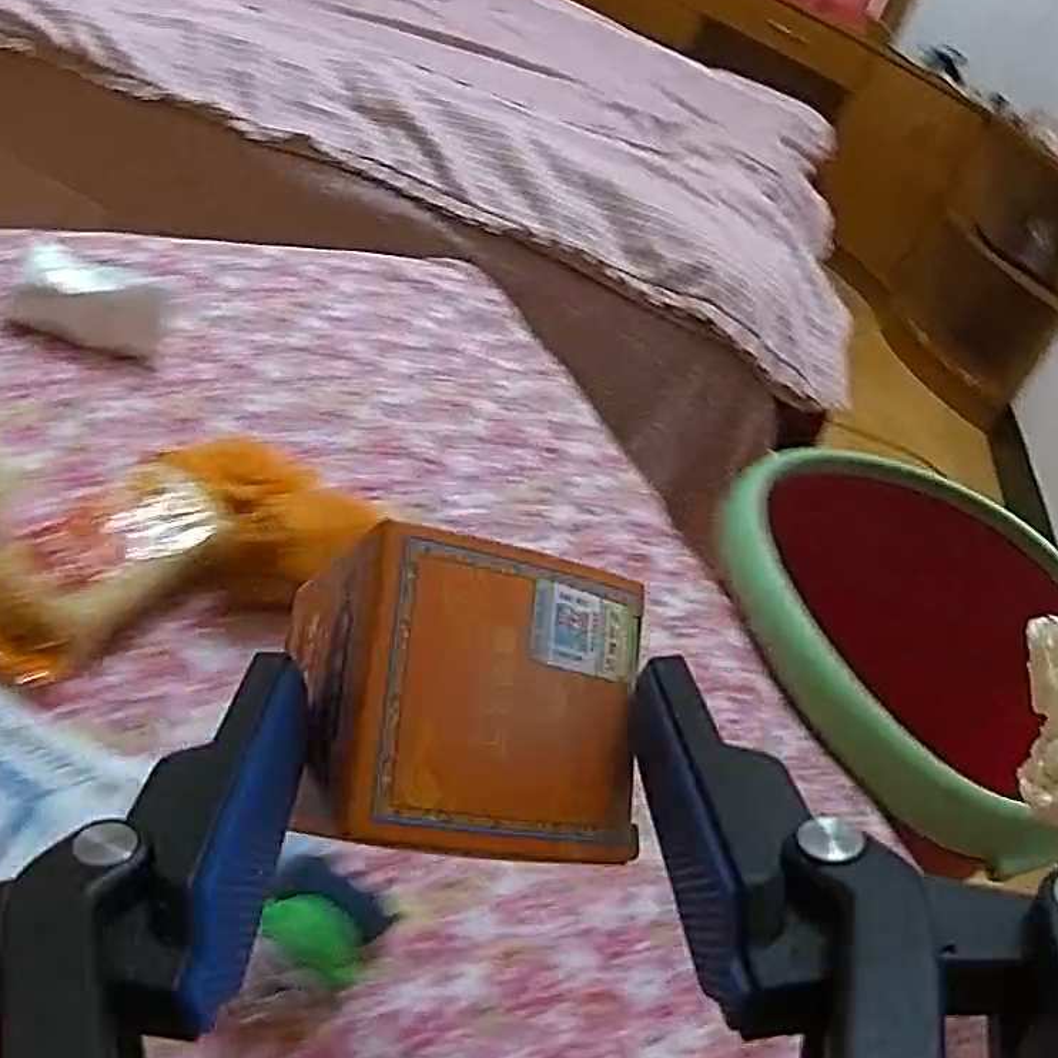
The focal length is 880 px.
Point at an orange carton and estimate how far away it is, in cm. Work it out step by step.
Position in the image: (478, 693)
Edges: (457, 856), (470, 534)
Apparent span = √((470 − 457)² + (856 − 534)²) = 322 px
True span ≈ 4.1 cm
Depth = focal length × true span / apparent span = 880 × 4.1 / 322 = 11.2 cm
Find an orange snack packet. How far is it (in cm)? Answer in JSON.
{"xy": [93, 565], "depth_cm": 22.7}
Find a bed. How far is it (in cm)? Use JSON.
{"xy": [278, 66], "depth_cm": 94.3}
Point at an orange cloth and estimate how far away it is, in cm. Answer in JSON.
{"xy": [264, 494], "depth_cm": 27.1}
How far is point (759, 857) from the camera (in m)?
0.076
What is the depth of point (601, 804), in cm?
11.0
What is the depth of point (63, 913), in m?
0.064
